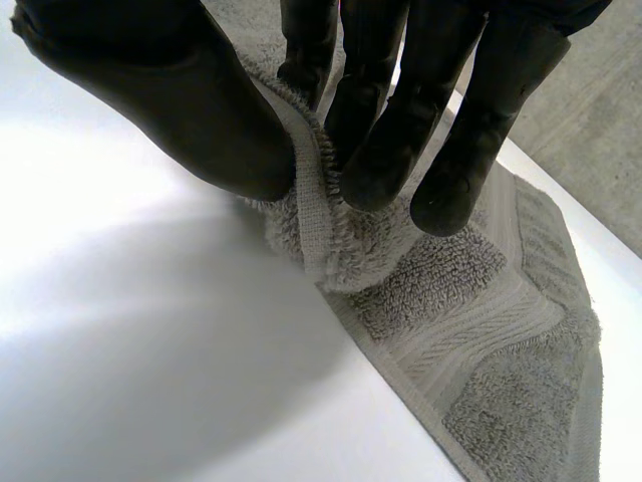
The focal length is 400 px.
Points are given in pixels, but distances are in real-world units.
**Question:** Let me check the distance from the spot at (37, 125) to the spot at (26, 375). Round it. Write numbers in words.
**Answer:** nine centimetres

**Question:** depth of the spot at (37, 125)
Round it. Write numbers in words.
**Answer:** fifteen centimetres

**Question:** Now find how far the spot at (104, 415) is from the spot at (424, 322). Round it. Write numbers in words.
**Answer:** twelve centimetres

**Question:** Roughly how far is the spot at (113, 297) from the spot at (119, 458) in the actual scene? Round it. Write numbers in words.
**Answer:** five centimetres

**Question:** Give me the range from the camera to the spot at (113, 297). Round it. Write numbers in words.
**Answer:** twelve centimetres

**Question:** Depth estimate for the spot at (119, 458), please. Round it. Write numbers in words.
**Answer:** ten centimetres

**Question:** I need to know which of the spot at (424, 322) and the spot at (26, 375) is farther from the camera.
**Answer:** the spot at (424, 322)

